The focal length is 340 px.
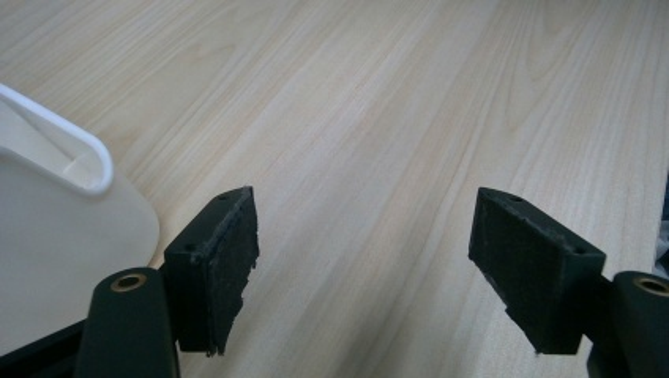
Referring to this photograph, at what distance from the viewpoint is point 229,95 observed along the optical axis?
19.2 centimetres

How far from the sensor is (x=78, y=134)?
11.6cm

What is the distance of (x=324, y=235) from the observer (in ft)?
0.495

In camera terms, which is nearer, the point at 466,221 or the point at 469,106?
the point at 466,221

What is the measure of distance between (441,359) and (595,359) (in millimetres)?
69

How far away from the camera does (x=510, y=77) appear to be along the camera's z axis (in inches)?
7.43

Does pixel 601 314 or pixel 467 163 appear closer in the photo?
pixel 601 314

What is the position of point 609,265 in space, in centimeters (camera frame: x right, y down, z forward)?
(11.2, 3.1, 13.9)

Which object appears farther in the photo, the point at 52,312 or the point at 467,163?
the point at 467,163

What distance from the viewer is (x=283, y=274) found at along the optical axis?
144 mm

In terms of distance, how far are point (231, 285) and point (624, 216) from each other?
0.545 feet

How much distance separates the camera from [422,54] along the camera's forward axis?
0.659 feet

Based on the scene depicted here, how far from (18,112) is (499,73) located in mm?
226

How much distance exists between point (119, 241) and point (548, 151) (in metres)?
0.189

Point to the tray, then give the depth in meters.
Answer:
[60,229], 0.092 meters

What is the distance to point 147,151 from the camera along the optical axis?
0.177m

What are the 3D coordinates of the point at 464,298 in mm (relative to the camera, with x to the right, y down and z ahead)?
(52, 43, 136)

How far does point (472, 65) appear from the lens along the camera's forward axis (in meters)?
0.194
